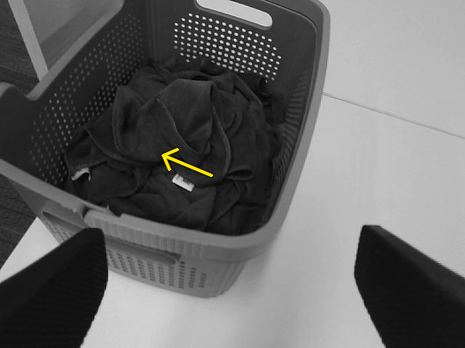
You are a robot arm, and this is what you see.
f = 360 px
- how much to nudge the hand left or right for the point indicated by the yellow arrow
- About 74 mm to the left, I think.
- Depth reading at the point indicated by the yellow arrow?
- The depth is 417 mm.
